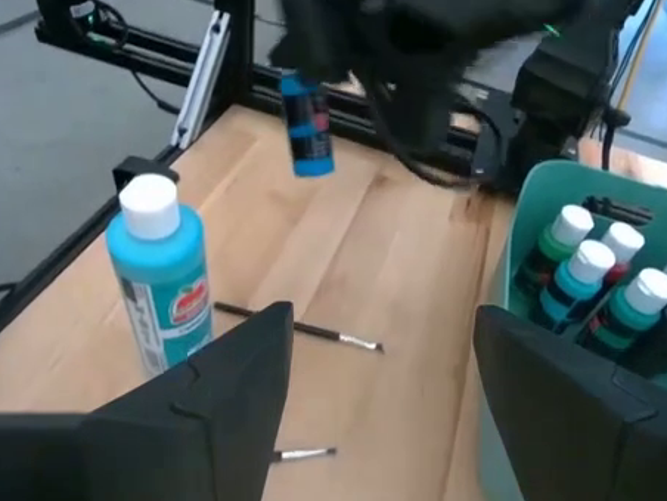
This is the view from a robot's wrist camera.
**Question for the scene: gripper goes 10 in ahead in its facing direction — is the white-capped blue bottle at pixel (154, 231) still beyond it? Return a boolean.**
false

**Which way should the end effector shift to line up with the white-capped blue bottle at pixel (154, 231), left or right?**
left

**distance left right from fingers to the white cap at pixel (151, 194), in inches? Roughly is fine.**
4 in to the left

**Distance the end effector must still advance to draw even with the white cap at pixel (151, 194), in inches? Roughly is fine.**
roughly 5 in

**Would you say the small teal paint bottle at pixel (574, 287) is less than 8 in from the gripper's fingertips? Return a boolean.**
false

